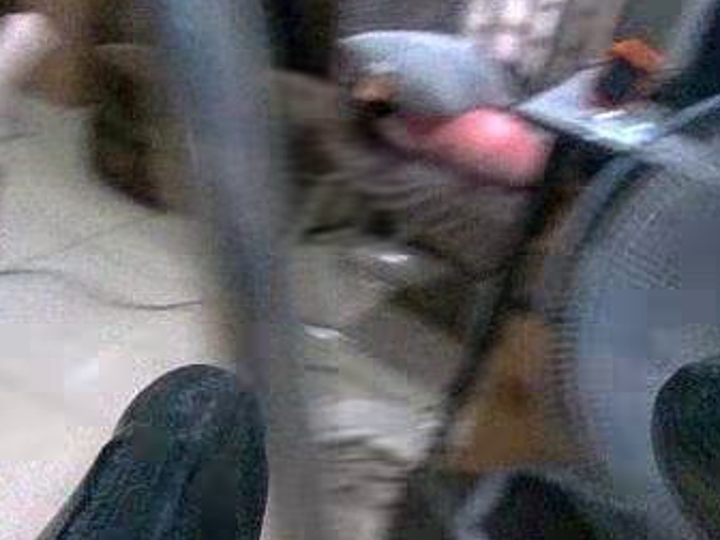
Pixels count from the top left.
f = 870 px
The distance of the surface at x=714, y=183 from the surface at x=596, y=251 is about 11.6 cm.
The distance of the surface at x=697, y=433 from the surface at x=708, y=114 is about 72.5 cm.
The distance of the surface at x=665, y=170 from the surface at x=481, y=521 is about 39.8 cm.
The distance between the lens and the surface at x=496, y=504 is 91.8 cm.
Relative to the camera, the surface at x=697, y=433 sits at a depth of 9.1 cm.
The range offset of the surface at x=481, y=521 beyond the surface at x=714, y=183 is 13.4 cm.
